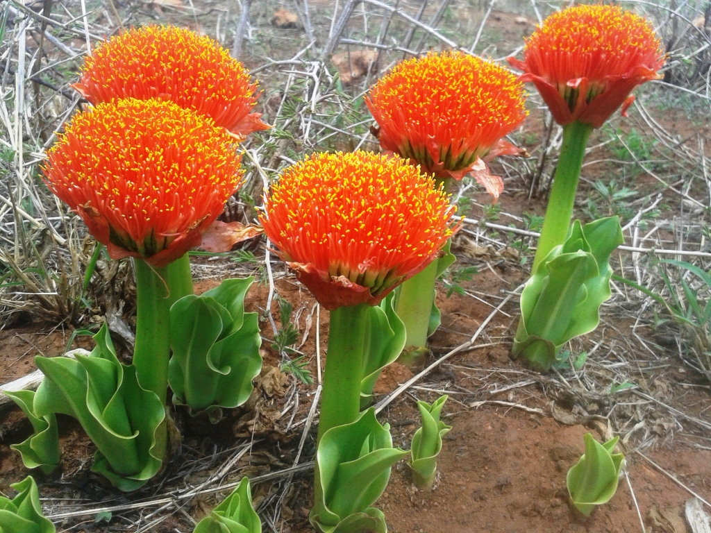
In this picture, how far from the camera is the paintbrush lily bloom at (356, 254), in metres?
Answer:
Approximately 0.351 m
In the actual world, pixel (155, 388) is how far from the paintbrush lily bloom at (356, 254), in metres?
Answer:
Approximately 0.152 m
How far from the camera would you say the clump of flowers at (144, 175) is, in metres?
Answer:
Approximately 0.361 m
At what distance from the camera does the green leaf at (106, 411) appear, in metres?
Answer:
Approximately 0.399 m
How far off is the green leaf at (106, 411) from the clump of flowers at (144, 175), in metres?
Answer:
Approximately 0.130 m
Would you say the green stem at (562, 189) sits under 0.8 m away from the camera? Return a boolean.
Answer:
True
Which is nearer in depth, pixel (473, 308) or pixel (239, 327)?
Answer:
Pixel (239, 327)
camera to pixel (155, 388) distance pls
Use metres.
Answer:
Approximately 0.421 m
